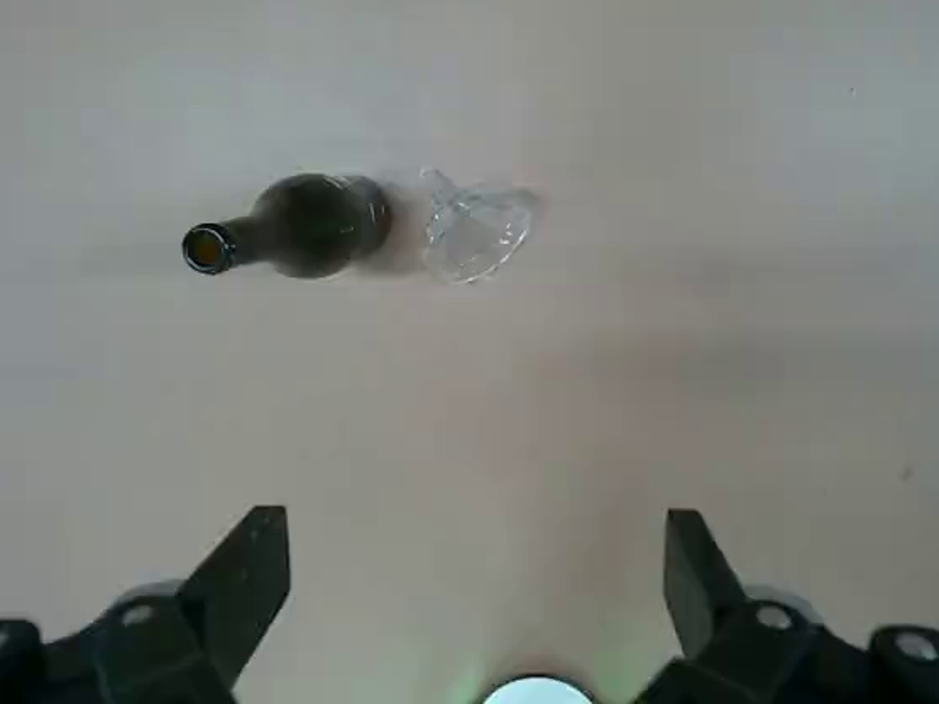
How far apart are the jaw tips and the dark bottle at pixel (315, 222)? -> 38.4 cm
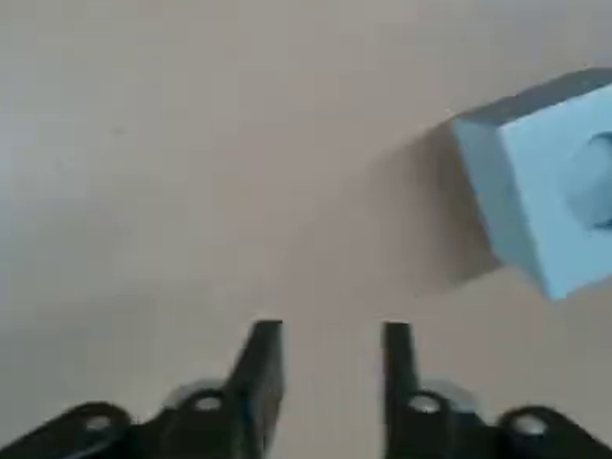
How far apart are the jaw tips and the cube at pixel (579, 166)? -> 19.9 cm
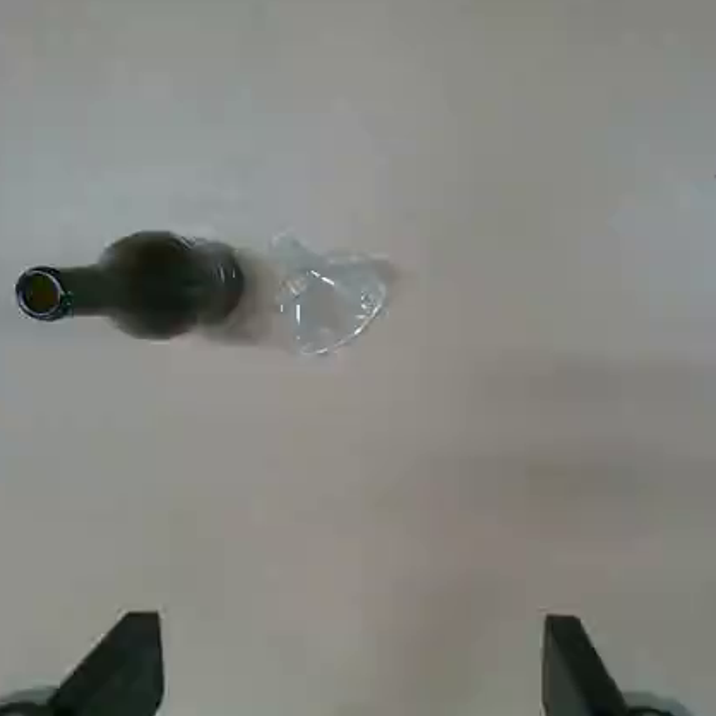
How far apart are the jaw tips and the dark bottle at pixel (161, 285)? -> 39.0 cm
